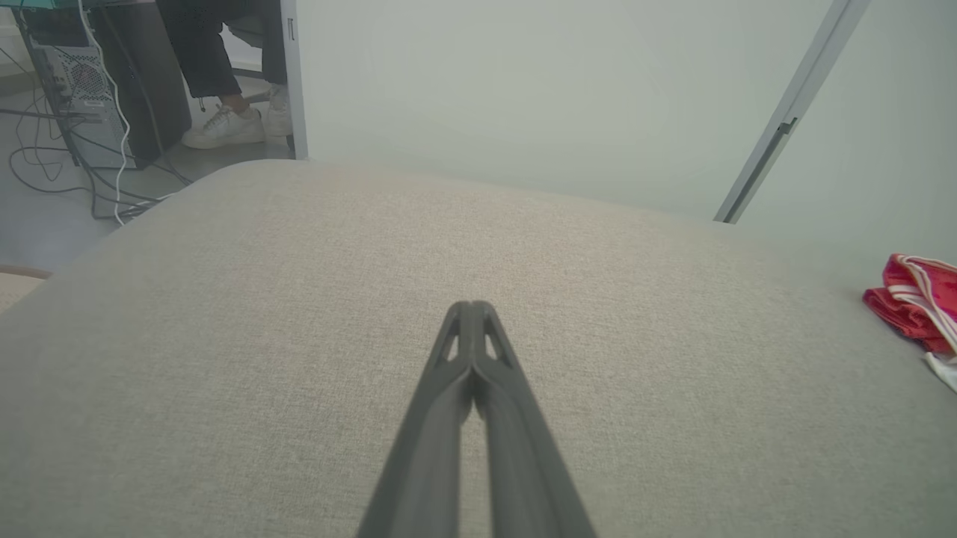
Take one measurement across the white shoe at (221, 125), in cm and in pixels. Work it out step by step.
Actual size: about 14.7 cm
Endpoints: (219, 107), (224, 145)
Apparent size = sqrt((224 - 219)^2 + (145 - 107)^2) = 38 px
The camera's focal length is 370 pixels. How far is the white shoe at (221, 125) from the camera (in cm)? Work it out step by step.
Depth = focal length * actual size / apparent size = 370 * 14.7 / 38 = 143.1 cm
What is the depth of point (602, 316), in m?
0.304
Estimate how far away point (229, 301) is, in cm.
26.0
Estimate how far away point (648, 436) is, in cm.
23.0
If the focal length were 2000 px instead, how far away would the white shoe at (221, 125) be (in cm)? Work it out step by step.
Depth = focal length * actual size / apparent size = 2000 * 14.7 / 38 = 773.7 cm
